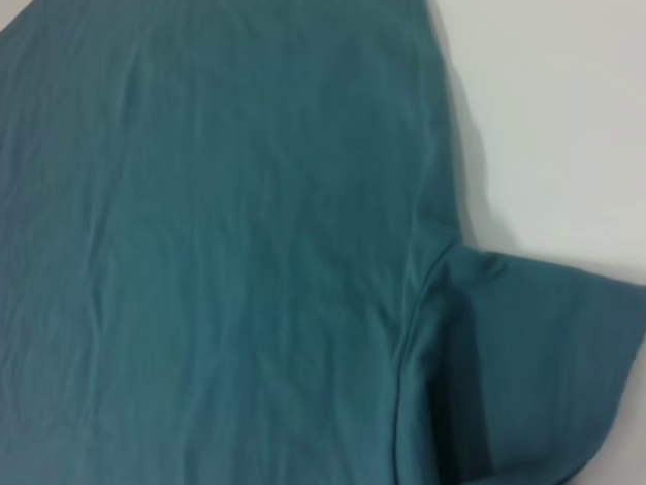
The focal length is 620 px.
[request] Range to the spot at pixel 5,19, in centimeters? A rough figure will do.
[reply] Approximately 68 cm.
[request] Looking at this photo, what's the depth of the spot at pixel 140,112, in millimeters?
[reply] Approximately 450 mm.
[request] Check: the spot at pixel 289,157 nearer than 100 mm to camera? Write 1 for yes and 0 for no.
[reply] 0
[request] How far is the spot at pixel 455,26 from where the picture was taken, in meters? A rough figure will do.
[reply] Approximately 0.31 m.
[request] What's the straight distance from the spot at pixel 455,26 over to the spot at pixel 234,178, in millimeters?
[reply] Approximately 146 mm.
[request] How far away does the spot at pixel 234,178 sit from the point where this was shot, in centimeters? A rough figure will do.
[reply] Approximately 36 cm.
